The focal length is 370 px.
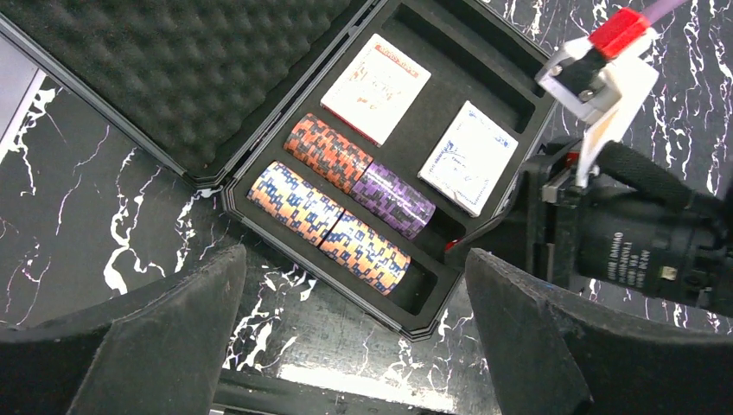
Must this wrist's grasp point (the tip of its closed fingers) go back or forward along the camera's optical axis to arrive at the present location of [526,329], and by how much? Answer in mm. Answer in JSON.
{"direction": "back", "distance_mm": 54}

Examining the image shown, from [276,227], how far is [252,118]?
9.4cm

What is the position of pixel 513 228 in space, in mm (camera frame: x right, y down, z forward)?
(99, 11, 242)

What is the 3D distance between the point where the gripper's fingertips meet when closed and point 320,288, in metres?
0.21

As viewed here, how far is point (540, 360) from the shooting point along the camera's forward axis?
8.8 cm

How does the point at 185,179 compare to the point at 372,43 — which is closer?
the point at 185,179

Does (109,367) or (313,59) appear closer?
(109,367)

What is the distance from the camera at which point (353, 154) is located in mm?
307

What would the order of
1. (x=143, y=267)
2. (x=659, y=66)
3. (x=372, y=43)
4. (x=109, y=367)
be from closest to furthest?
(x=109, y=367) → (x=143, y=267) → (x=372, y=43) → (x=659, y=66)

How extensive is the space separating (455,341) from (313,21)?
1.088 ft

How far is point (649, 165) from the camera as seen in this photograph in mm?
184

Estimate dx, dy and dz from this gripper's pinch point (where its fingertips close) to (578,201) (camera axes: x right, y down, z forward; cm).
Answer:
(11.5, -2.3, 4.1)

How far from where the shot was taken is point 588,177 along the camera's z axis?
0.20m

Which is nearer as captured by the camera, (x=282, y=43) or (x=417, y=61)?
(x=282, y=43)

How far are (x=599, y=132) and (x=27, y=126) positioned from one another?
429mm

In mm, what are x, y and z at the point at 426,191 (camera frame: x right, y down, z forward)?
(59, -17, 333)

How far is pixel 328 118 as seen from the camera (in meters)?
0.32

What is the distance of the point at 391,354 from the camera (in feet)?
1.16

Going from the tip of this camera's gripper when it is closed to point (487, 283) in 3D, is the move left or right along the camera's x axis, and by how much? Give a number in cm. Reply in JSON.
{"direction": "right", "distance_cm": 4.5}

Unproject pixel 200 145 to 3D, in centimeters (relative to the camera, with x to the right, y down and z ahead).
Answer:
(-12.5, -5.2, 29.3)

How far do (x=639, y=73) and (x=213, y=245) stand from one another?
1.059ft

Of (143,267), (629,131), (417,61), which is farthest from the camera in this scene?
(629,131)

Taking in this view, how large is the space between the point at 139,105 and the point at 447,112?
254 millimetres

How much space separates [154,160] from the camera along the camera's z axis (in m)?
0.34

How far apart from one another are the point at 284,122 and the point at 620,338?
293 mm

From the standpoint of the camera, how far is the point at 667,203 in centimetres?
18.8

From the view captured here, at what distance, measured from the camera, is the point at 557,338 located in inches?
3.18
